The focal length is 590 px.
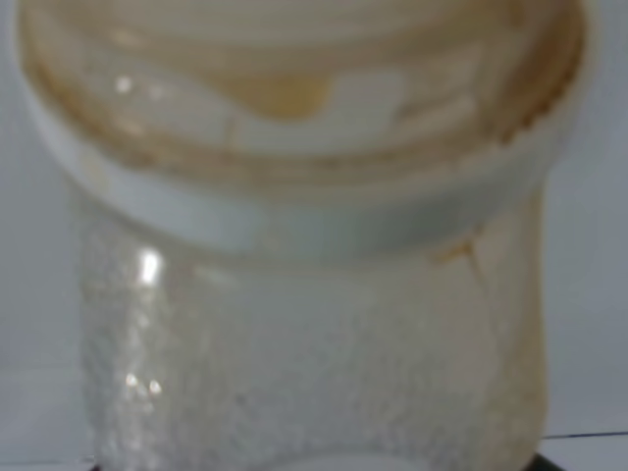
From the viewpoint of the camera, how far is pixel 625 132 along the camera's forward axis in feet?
0.891
